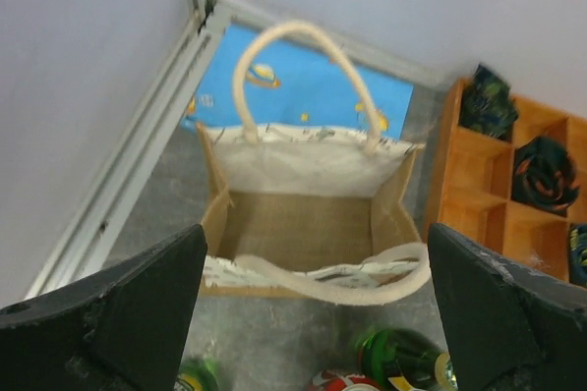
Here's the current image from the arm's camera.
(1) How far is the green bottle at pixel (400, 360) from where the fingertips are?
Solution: about 235 millimeters
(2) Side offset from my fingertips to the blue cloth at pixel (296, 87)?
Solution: left: 29 millimeters
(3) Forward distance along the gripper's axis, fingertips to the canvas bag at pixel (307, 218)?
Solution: about 194 millimeters
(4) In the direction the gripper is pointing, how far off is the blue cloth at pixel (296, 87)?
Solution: about 371 millimeters
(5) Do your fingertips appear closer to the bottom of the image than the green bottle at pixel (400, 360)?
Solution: no
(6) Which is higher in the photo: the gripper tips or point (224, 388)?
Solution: the gripper tips
